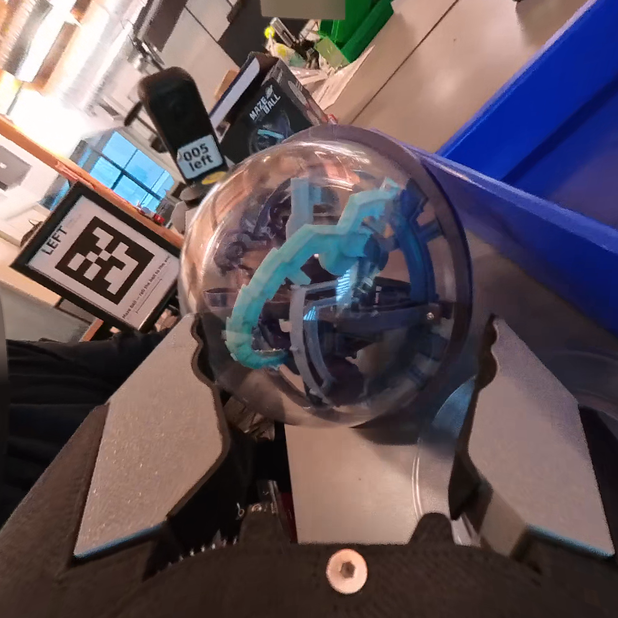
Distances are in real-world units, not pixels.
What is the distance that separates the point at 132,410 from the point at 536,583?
8.8 cm

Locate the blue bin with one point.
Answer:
[596,216]

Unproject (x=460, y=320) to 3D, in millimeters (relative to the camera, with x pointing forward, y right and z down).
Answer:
(130, 62, 5)

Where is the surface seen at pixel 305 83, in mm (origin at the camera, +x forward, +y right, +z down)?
(1535, 2, -942)

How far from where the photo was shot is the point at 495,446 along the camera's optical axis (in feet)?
0.220

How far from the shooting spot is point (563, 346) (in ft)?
0.505

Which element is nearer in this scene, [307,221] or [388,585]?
[388,585]

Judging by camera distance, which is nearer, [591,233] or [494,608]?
[494,608]

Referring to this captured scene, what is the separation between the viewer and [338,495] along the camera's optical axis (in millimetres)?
208

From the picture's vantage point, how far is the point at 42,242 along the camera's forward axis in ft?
2.812

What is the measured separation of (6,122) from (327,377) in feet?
20.056

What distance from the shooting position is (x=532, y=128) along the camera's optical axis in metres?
0.246

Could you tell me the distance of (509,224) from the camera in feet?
0.414

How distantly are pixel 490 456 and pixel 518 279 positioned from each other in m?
0.169

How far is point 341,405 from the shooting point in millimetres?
134

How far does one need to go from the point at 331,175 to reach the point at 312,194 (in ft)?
0.039

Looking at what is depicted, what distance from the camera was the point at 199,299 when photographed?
0.470 ft

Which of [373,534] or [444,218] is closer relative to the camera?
[444,218]
